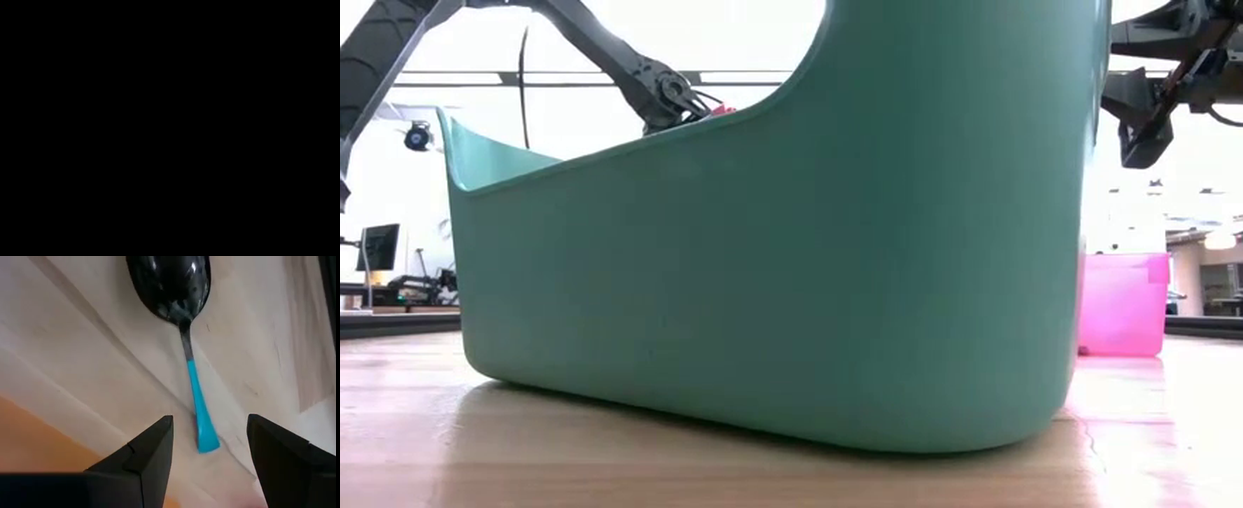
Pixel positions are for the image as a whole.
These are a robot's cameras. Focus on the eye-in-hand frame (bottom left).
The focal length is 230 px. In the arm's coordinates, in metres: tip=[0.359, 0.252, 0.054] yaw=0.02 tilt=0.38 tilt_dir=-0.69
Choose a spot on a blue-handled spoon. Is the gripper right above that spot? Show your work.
Blue-handled spoon: pixel (187, 334)
Where the gripper would land: (177, 360)
Gap right in the picture ≈ 0.005 m
Gap up in the picture ≈ 0.022 m
Picture right, in the arm's axes = (cos(yaw), sin(yaw)) = (cos(0.02), sin(0.02)) = (1.000, 0.020)
Picture up, in the arm's axes = (-sin(yaw), cos(yaw)) = (-0.020, 1.000)
Move = gap right × picture right + gap up × picture up = 0.005 × (1.000, 0.020) + 0.022 × (-0.020, 1.000) = (0.005, 0.022) m
New position = tip + move = (0.359, 0.252) + (0.005, 0.022) = (0.364, 0.274) m
Distance to move = √(0.005² + 0.022²) = 0.023 m
Lined up (within 0.02 m)? 0.023 ≥ 0.02, so no
